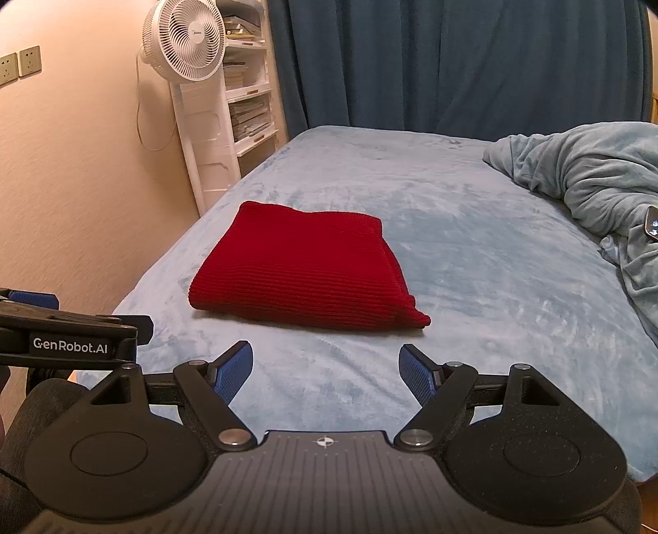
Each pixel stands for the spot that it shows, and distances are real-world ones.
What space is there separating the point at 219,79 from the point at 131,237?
662mm

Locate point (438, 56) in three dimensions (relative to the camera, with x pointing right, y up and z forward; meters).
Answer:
(0.525, 1.040, 1.105)

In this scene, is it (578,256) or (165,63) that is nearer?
(578,256)

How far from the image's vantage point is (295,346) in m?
0.40

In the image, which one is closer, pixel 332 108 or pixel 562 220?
pixel 562 220

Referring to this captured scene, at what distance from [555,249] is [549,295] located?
184mm

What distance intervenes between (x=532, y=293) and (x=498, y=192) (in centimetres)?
46.6

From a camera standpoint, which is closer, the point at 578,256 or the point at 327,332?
the point at 327,332

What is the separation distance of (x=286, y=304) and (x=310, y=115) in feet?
4.30

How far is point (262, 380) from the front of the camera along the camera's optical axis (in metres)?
0.36

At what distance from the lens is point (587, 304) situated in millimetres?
422

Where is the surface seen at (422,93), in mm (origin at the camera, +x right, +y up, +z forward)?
(457, 877, 1229)

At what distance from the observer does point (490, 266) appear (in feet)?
1.72

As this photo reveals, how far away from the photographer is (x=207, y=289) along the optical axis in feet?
1.38

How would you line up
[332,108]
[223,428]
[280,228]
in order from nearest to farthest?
[223,428], [280,228], [332,108]

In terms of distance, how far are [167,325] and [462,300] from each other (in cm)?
46.8

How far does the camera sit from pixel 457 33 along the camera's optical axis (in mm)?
970

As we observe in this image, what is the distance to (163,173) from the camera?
105.9 cm

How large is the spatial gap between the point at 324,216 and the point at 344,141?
820mm

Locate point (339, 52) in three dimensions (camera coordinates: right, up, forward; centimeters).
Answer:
(5.9, 105.1, 116.3)

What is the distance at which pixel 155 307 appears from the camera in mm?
462

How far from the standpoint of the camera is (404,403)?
1.093 ft

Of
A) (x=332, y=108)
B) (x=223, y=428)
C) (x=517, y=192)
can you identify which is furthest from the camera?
(x=332, y=108)
